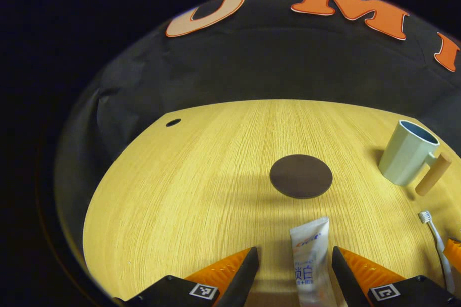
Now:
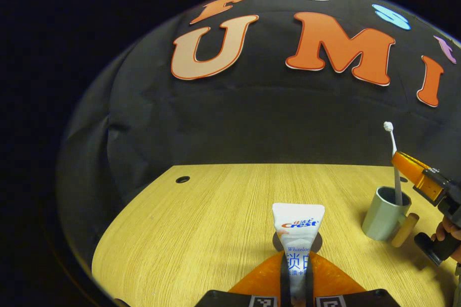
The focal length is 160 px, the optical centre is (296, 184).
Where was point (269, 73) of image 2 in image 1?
[274, 12]
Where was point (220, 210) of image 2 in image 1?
[208, 143]
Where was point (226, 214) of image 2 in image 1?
[216, 146]
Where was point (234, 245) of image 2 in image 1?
[220, 178]
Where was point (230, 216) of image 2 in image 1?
[219, 148]
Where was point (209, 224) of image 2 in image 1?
[192, 159]
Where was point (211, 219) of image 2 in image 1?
[196, 153]
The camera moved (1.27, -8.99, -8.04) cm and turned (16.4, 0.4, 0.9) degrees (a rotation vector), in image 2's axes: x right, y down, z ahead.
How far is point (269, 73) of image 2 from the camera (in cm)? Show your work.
Match in image 1: (274, 12)
Lens distortion: too large to triangulate
Depth by eye ≈ 40.7 cm
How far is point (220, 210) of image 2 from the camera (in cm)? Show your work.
Match in image 1: (208, 143)
Lens distortion: too large to triangulate
Depth by eye ≈ 40.5 cm
